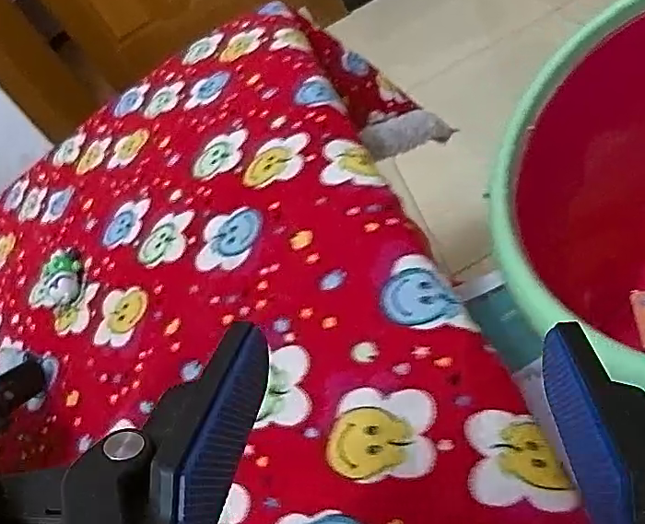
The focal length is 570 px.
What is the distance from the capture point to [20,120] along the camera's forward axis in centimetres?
152.9

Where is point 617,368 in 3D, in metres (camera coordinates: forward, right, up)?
(0.164, 0.093, -0.037)

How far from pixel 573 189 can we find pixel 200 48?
312mm

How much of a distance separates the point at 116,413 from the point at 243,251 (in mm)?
98

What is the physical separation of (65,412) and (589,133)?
322 millimetres

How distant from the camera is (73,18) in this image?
1.68 meters

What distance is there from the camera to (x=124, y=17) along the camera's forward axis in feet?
5.55

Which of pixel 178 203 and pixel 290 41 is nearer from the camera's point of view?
pixel 178 203

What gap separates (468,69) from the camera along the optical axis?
1.13 meters

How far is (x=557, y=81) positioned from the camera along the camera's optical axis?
270mm

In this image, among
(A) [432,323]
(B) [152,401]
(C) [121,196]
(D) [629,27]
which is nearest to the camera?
(A) [432,323]

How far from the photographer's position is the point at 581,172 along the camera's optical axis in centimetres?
30.0

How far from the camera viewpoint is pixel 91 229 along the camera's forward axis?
1.157 ft

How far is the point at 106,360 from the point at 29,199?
243 mm

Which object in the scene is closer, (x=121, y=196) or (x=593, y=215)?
(x=593, y=215)

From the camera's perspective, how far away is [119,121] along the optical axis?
0.43 m

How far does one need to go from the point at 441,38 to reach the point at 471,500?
1.27 m

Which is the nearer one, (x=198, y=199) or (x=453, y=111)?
(x=198, y=199)

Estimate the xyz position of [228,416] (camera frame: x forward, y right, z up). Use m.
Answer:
(0.097, -0.017, -0.027)

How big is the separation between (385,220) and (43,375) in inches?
8.19

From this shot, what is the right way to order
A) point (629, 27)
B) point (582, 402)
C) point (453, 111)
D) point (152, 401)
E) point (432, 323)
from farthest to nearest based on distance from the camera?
point (453, 111) > point (629, 27) > point (152, 401) > point (432, 323) > point (582, 402)

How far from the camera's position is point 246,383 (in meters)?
0.11

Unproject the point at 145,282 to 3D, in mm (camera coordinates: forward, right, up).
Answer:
(289, -93, -12)
